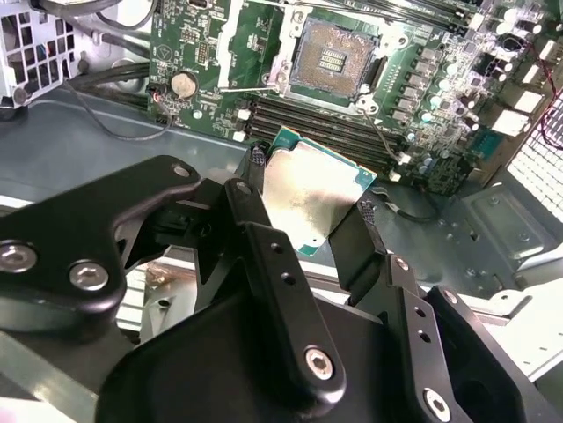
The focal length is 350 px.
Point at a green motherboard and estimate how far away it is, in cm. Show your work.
Location: (243, 70)
Endpoints: (152, 97), (542, 97)
Span in the image = 542 − 152 = 390 px
True span ≈ 30.4 cm
Distance from the camera = focal length × true span ÷ span in the image = 350 × 30.4 ÷ 390 = 27.3 cm
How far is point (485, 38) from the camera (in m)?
0.27
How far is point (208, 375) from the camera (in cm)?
6.0
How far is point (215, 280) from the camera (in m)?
0.10
